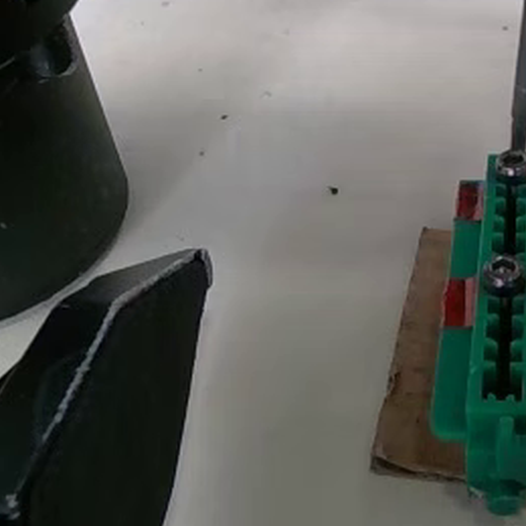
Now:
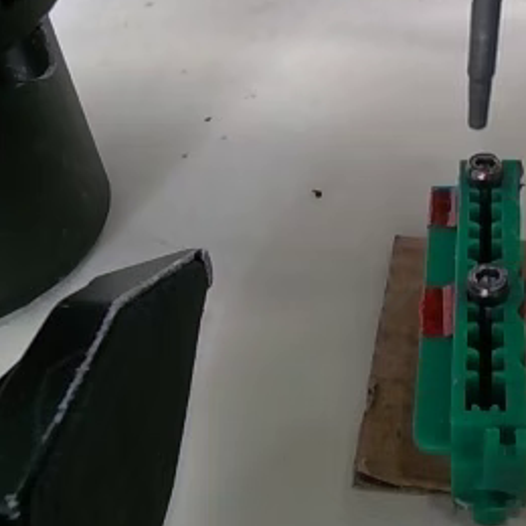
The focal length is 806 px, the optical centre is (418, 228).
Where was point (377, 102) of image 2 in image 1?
[392, 100]
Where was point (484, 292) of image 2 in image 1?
[499, 282]
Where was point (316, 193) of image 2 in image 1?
[332, 190]
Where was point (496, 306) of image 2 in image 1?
[514, 298]
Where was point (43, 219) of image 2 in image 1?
[63, 214]
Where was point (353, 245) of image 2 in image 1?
[368, 242]
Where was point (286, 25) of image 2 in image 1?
[301, 24]
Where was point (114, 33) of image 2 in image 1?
[130, 32]
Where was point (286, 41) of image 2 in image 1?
[301, 40]
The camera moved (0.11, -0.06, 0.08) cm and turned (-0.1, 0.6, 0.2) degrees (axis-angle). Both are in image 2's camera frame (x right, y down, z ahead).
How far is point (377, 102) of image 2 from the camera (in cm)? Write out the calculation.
Same point in image 1: (392, 100)
Lens distortion: small
Corrected for the turn = (392, 100) rotated by (0.1, -0.6, -0.2) degrees = (383, 99)
Disparity in x = 383 - 377 = 6 px, too small to triangulate
Estimated depth: about 14.7 cm
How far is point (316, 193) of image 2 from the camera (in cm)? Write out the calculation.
Same point in image 1: (332, 190)
Lens distortion: small
Corrected for the turn = (332, 190) rotated by (0.1, -0.6, -0.2) degrees = (323, 189)
Disparity in x = 323 - 316 = 7 px, too small to triangulate
Estimated depth: about 13.0 cm
